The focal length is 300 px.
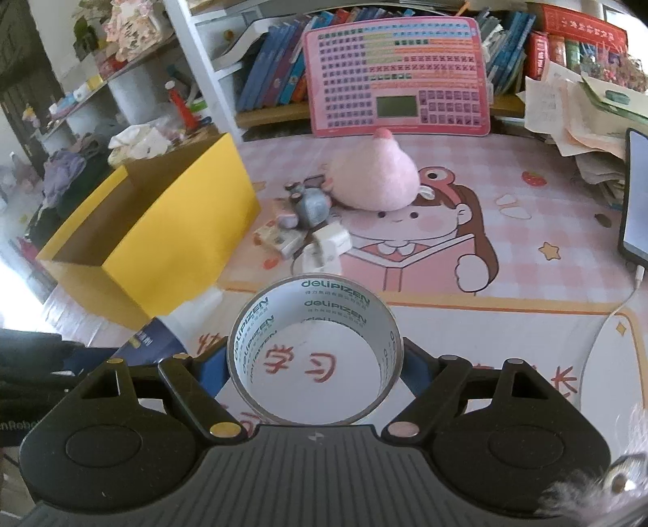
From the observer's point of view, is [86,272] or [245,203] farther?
[245,203]

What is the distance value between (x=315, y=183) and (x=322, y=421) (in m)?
0.26

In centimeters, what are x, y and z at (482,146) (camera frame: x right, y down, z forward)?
(26.3, -19.1, 38.8)

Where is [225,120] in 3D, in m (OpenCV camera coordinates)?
(-0.191, -0.325, 0.586)

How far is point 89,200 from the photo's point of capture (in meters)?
0.36

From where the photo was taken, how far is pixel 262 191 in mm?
436

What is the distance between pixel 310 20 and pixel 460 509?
658mm

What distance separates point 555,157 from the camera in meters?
0.33

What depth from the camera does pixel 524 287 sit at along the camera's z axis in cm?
22.3

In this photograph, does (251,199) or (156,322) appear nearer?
(156,322)

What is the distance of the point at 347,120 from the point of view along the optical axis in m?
0.48

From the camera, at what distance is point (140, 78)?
72.7 centimetres

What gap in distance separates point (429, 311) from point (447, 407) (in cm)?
18.3

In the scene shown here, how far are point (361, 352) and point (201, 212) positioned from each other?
209mm

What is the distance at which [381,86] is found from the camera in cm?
43.6

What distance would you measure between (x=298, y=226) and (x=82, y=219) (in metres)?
0.33

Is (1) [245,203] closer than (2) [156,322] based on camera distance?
No

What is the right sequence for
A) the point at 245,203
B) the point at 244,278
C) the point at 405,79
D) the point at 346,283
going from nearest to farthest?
the point at 346,283 < the point at 244,278 < the point at 245,203 < the point at 405,79

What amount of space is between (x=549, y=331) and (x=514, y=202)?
0.17 m

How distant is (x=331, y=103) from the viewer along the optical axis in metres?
0.48

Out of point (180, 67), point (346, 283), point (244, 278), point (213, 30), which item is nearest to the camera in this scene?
point (346, 283)

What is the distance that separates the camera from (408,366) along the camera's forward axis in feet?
0.37

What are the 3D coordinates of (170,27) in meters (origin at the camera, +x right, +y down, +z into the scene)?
(-0.324, -0.550, 0.464)
